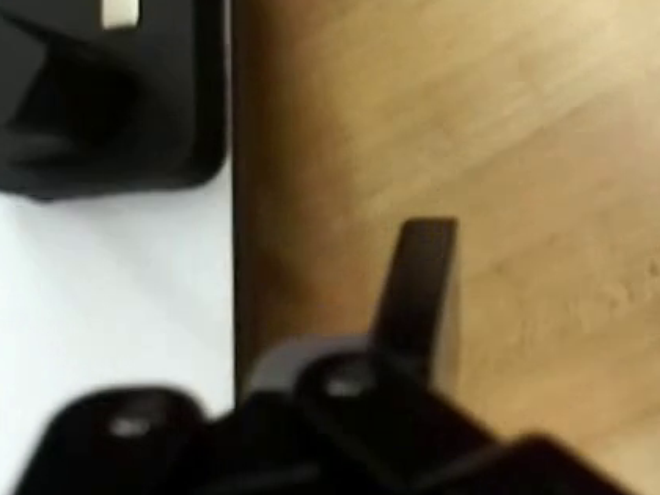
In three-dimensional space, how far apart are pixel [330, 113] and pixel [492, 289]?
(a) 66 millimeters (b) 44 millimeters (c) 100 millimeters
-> a
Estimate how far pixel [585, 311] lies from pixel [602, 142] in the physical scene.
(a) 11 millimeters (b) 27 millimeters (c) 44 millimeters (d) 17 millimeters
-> c
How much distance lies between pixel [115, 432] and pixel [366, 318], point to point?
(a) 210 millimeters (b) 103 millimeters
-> a
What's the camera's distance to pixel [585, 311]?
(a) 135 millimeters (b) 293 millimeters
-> b
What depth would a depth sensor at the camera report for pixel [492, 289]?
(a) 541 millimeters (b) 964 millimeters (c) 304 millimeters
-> c
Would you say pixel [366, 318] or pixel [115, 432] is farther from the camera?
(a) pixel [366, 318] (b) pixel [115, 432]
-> a
